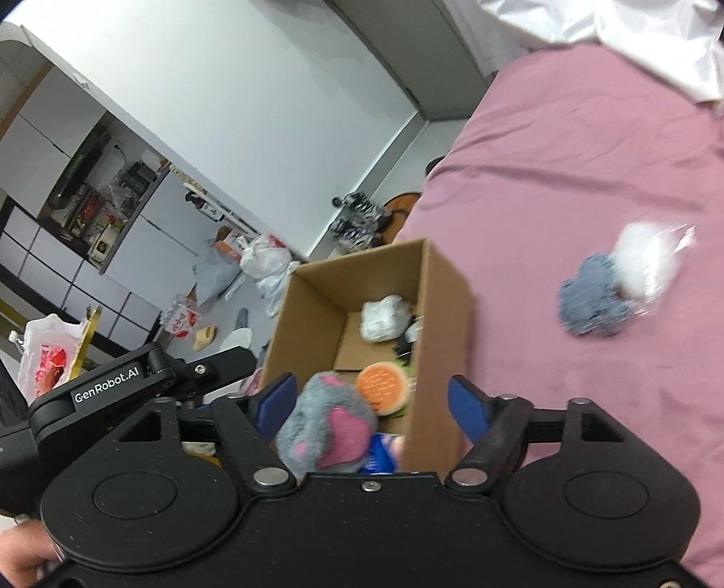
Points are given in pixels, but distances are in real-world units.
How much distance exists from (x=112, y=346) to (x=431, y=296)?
9.909 ft

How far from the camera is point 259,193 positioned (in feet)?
3.893

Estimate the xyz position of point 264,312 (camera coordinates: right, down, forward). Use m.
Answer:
(-0.488, 0.064, 1.495)

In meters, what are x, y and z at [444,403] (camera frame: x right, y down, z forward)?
(0.052, 0.075, 0.231)

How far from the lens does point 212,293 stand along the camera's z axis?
189.5 centimetres

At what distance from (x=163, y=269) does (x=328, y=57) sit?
175.9 cm

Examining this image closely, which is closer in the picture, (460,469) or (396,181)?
(460,469)

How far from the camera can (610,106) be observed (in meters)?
0.291

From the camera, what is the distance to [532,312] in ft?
0.878

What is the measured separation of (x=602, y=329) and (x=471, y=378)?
0.119 m

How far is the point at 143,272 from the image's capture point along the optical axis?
1.959 metres

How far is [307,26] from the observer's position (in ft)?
3.420

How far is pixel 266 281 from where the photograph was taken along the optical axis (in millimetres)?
1341

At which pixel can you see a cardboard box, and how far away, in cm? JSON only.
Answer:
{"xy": [446, 335], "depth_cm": 24.7}

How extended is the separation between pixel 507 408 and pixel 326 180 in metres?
1.369

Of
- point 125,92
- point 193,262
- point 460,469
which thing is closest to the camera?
point 460,469

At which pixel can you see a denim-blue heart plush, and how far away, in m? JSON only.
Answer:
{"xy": [591, 305], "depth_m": 0.213}

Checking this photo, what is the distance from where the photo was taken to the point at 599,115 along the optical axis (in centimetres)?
29.9

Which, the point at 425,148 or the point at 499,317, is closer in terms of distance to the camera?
the point at 499,317

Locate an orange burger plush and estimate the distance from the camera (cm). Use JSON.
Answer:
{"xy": [385, 385], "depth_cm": 29.5}
